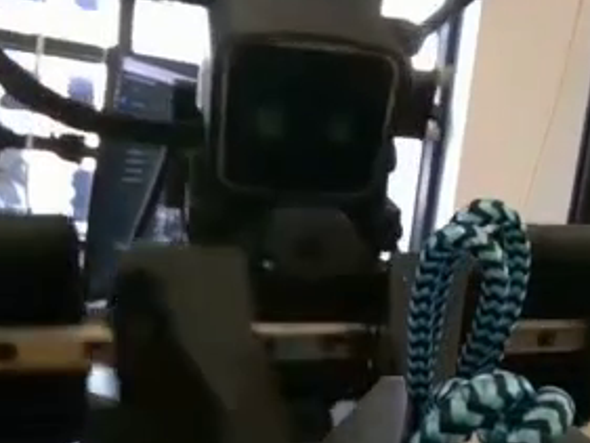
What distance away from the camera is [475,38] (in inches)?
123.75

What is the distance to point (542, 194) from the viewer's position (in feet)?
10.155

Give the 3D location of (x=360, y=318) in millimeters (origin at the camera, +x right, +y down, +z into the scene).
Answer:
(19, 27, 188)

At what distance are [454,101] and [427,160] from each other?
362 mm

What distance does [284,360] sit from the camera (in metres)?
0.180

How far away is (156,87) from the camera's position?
111.2 cm

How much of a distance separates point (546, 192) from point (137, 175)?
8.052ft

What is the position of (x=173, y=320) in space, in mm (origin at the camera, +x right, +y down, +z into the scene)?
(-26, 22, 152)

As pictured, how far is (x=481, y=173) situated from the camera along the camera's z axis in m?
3.174

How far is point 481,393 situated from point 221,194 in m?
0.128

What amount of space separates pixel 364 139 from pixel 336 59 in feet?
0.078

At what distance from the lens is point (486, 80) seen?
3.134 metres

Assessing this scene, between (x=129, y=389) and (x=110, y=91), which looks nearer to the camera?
(x=129, y=389)

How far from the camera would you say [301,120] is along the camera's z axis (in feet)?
0.611

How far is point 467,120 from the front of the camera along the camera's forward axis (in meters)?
3.177

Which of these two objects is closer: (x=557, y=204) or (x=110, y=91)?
(x=110, y=91)

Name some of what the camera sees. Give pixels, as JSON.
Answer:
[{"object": "blue braided USB cable", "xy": [465, 429]}]
